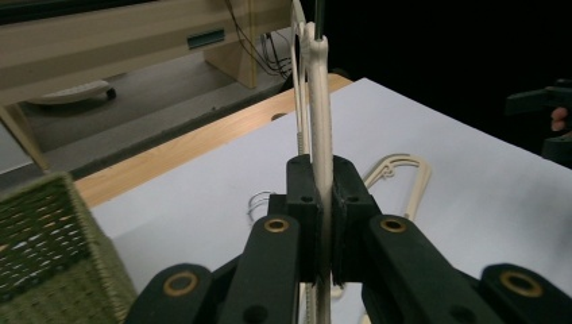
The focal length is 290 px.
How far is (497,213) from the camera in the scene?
0.42 metres

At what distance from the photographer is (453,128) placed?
0.57m

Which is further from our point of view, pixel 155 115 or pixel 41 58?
pixel 155 115

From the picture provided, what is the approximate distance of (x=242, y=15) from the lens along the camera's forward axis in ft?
5.21

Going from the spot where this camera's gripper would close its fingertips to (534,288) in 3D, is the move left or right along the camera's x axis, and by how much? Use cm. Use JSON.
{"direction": "right", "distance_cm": 3.7}

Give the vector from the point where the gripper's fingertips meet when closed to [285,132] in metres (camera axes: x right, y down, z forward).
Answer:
(-0.012, -0.062, 0.432)

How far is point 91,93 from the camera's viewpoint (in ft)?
5.36

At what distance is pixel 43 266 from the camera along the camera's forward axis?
0.33m

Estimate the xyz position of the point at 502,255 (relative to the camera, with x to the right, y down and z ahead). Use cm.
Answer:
(27.3, 11.8, 36.6)

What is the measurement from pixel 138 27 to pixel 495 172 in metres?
1.42

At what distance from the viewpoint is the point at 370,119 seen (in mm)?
586

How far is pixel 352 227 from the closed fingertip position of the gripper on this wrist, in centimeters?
3.7

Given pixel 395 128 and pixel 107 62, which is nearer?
pixel 395 128

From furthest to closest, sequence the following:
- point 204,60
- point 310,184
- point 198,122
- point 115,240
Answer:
point 204,60, point 198,122, point 115,240, point 310,184

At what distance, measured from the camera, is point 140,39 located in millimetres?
1323

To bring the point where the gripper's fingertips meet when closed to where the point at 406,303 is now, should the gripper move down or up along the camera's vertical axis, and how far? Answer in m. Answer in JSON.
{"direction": "down", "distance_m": 0.017}

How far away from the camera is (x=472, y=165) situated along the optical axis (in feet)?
1.61

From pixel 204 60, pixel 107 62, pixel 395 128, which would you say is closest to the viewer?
pixel 395 128

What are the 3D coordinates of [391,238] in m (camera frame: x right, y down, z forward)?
(0.024, 0.017, 0.067)

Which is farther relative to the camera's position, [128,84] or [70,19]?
[128,84]

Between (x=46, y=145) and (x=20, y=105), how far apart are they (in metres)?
0.43

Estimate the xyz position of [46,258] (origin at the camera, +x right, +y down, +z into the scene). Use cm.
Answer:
(-26.6, 10.7, 32.2)

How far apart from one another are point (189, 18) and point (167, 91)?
557 mm

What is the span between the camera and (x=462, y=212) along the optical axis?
0.42 m

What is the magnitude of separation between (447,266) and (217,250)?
33.9 centimetres

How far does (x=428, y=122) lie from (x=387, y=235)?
0.59 m

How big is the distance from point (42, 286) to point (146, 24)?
1292mm
